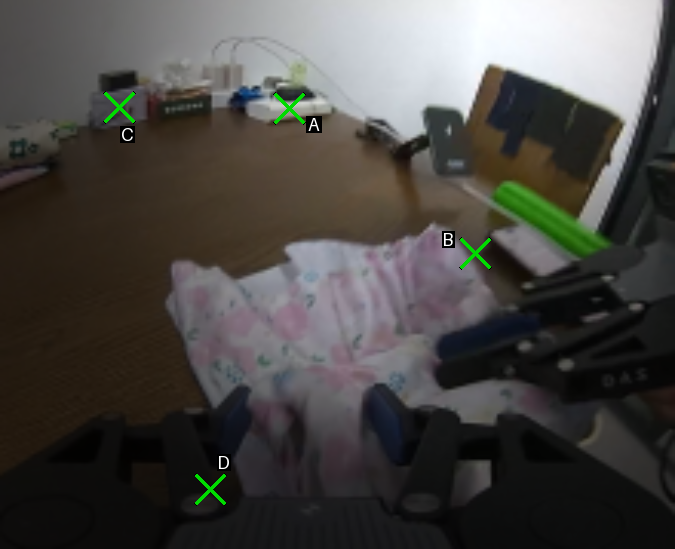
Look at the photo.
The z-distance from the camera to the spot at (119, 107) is 54 cm.
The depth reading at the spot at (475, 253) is 35 cm.
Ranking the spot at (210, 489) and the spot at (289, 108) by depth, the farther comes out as the spot at (289, 108).
